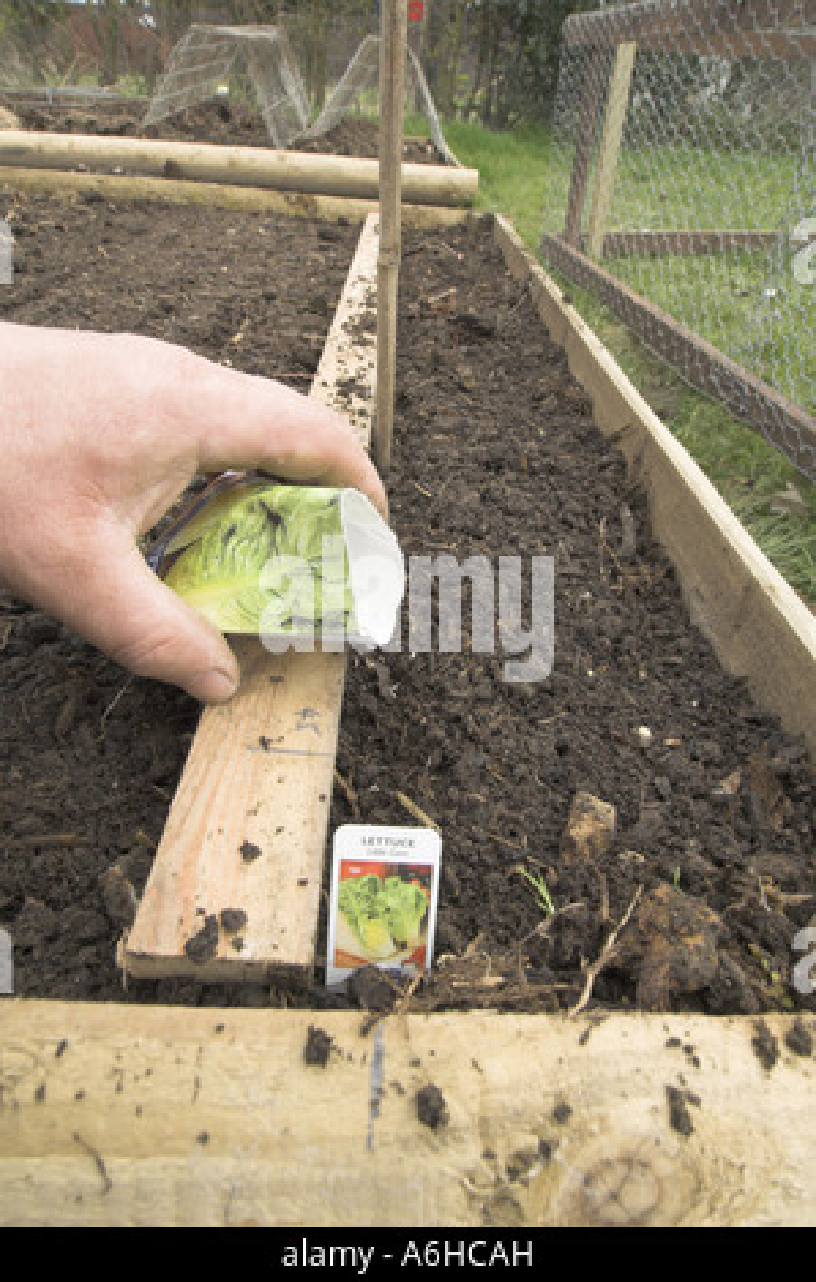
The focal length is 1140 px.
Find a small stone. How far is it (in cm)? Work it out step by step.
Location: (588, 827)
Edges: (577, 860), (599, 797)
Size in the image = sqrt((599 - 577)^2 + (860 - 797)^2) = 67 px
Physical size: about 4.9 cm
Distance = focal length * physical size / size in the image = 1140 * 4.9 / 67 = 83.4 cm
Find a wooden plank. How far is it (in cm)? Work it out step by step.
Location: (257, 773)
Edges: (208, 980), (372, 216)
Size in the image = sqrt((372 - 208)^2 + (980 - 216)^2) = 781 px
Physical size: about 52.9 cm
Distance = focal length * physical size / size in the image = 1140 * 52.9 / 781 = 77.2 cm
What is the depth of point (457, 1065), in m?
0.65
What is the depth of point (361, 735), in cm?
93.3
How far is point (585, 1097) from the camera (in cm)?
64.1
